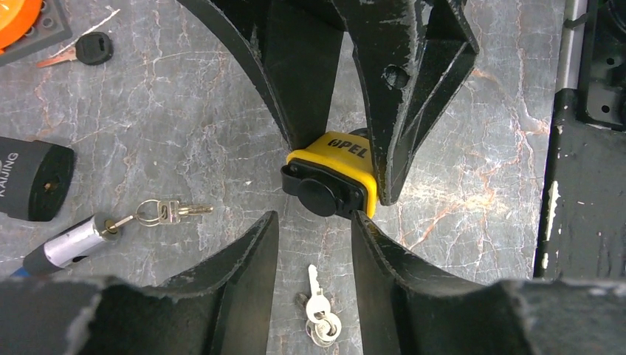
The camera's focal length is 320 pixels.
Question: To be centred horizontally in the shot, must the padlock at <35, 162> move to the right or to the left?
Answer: right

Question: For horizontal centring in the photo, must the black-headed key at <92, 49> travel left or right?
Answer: right

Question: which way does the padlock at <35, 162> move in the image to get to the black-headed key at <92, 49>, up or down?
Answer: up

